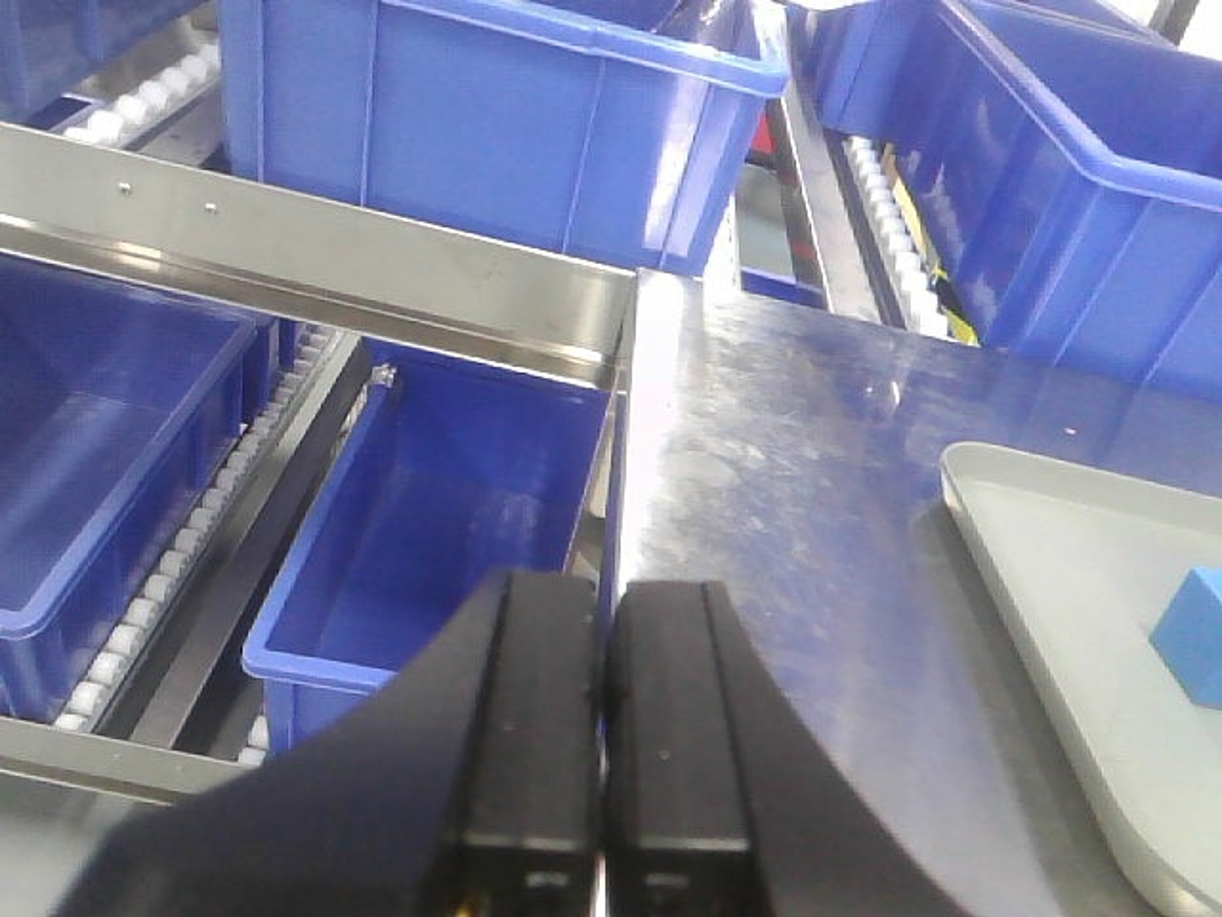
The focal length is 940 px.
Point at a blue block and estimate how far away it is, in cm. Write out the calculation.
Position in the image: (1186, 639)
Edge pixels: (1186, 577), (1186, 690)
Apparent size = 690 − 577 = 113 px
Real size ≈ 3.8 cm
Distance from the camera = focal length × real size ÷ apparent size = 940 × 3.8 ÷ 113 = 31.6 cm
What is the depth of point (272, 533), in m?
1.039
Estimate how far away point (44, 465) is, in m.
1.037
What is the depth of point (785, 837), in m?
0.071
